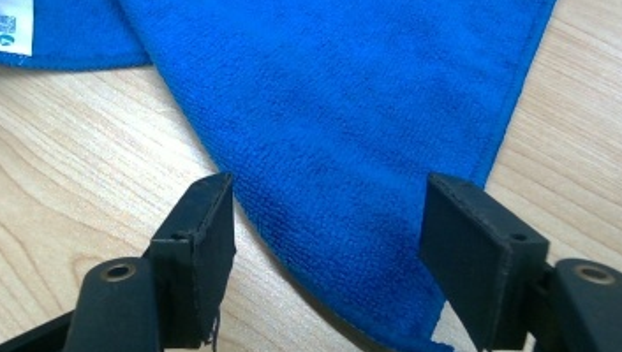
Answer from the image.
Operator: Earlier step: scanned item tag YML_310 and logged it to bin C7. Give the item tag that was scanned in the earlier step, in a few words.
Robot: YML_310
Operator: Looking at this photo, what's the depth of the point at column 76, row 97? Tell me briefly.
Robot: Close to 15.0 centimeters.
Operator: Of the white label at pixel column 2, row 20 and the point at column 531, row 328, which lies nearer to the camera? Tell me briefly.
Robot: The point at column 531, row 328 is closest.
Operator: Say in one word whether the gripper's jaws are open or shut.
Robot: Open
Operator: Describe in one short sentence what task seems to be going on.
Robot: The gripper seems to be about to grasp or handle a blue cloth.
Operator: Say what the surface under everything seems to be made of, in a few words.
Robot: Light wood or wood-effect laminate
